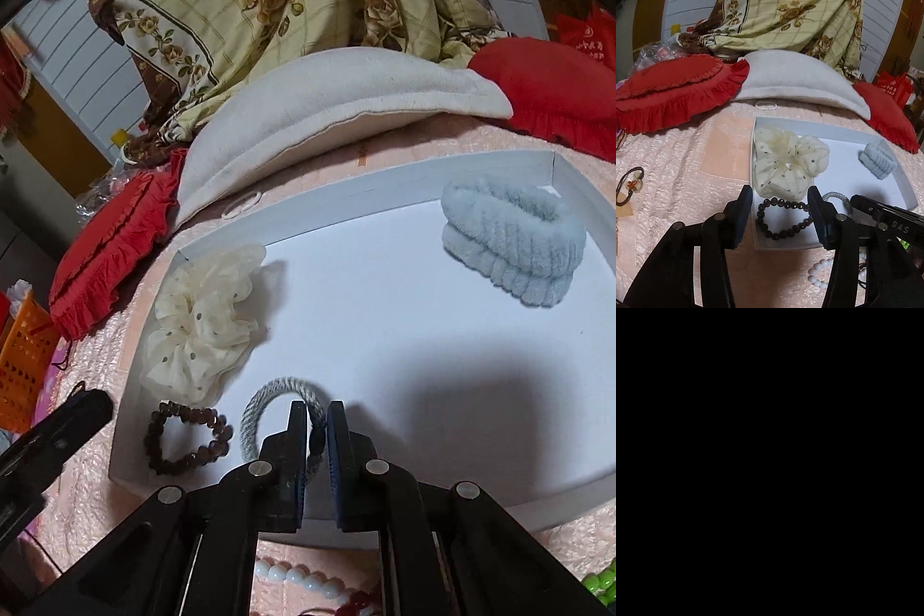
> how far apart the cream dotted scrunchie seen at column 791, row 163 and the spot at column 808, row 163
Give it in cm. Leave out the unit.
2.4
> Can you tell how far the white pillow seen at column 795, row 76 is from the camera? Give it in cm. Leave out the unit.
31.3
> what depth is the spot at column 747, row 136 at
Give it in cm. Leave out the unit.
26.1
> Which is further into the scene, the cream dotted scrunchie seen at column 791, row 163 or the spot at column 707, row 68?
spot at column 707, row 68
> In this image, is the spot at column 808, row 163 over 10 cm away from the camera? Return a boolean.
true
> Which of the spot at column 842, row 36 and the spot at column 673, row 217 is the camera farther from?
spot at column 842, row 36
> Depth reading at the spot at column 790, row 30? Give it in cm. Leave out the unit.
57.5
